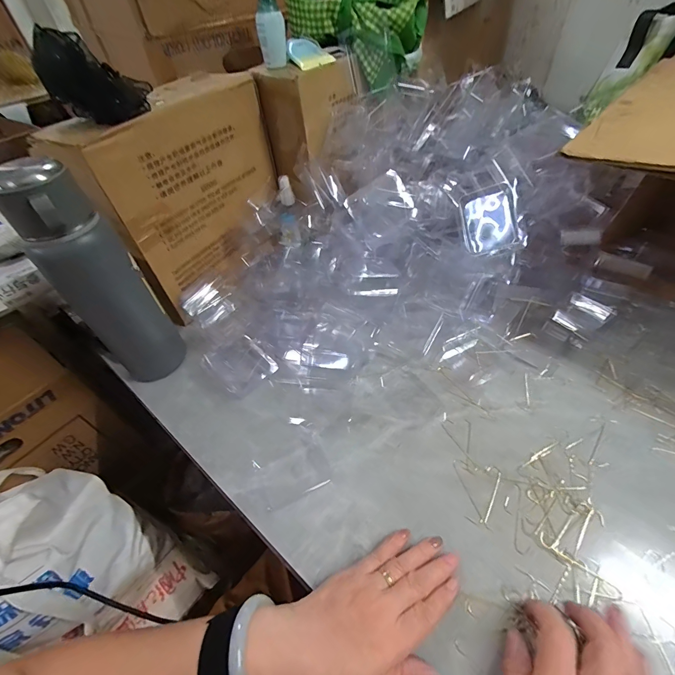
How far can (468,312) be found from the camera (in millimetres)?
478

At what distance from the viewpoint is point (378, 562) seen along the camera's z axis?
0.992 feet

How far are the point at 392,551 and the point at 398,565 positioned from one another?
0.042 ft

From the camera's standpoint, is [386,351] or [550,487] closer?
[550,487]

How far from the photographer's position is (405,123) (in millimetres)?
537

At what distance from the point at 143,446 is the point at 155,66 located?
0.71 meters

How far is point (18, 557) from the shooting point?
43.3 centimetres

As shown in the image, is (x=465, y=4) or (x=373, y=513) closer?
(x=373, y=513)

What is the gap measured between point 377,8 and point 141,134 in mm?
399

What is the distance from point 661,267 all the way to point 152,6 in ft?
2.93

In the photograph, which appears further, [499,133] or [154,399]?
[499,133]

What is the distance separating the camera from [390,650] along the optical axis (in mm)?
248

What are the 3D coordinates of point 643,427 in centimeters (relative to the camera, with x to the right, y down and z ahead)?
(34.1, 10.0, 38.5)

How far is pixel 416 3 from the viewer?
50.8 centimetres

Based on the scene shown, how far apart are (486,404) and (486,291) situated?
16.3 cm

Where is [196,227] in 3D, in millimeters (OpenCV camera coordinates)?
(-210, -163, 515)

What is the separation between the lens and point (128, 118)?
0.41 metres

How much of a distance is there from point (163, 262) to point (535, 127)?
23.85 inches

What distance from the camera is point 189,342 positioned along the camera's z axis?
52.9cm

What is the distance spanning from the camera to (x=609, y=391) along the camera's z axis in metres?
0.42

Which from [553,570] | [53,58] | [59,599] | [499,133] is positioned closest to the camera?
[553,570]

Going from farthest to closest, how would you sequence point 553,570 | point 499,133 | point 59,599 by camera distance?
point 499,133 → point 59,599 → point 553,570

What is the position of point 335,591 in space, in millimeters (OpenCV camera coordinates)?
(-1, 205, 279)
